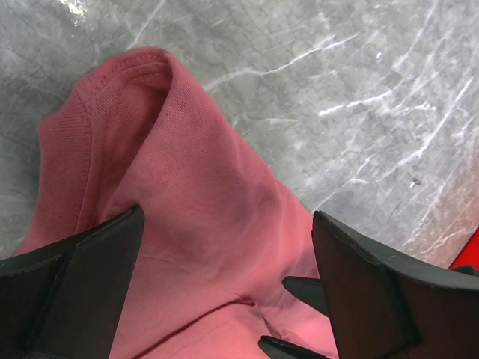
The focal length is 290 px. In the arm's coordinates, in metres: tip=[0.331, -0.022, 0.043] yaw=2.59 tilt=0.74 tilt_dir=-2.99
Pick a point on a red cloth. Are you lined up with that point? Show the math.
Red cloth: at (138, 136)
Where the gripper would land if lowered straight down: (209, 202)
Gap right in the image ≈ -0.032 m
Gap up in the image ≈ 0.040 m
Image right, in the arm's axes = (cos(yaw), sin(yaw)) = (cos(2.59), sin(2.59)) = (-0.852, 0.524)
Image up, in the arm's axes = (-sin(yaw), cos(yaw)) = (-0.524, -0.852)
Move = gap right · image right + gap up · image up = -0.032 · (-0.852, 0.524) + 0.040 · (-0.524, -0.852) = (0.006, -0.051) m
New position = tip + move = (0.331, -0.022) + (0.006, -0.051) = (0.337, -0.073) m
Length of the move = √(0.006² + (-0.051)²) = 0.051 m
Lined up (within 0.02 m)? 0.051 ≥ 0.02, so no
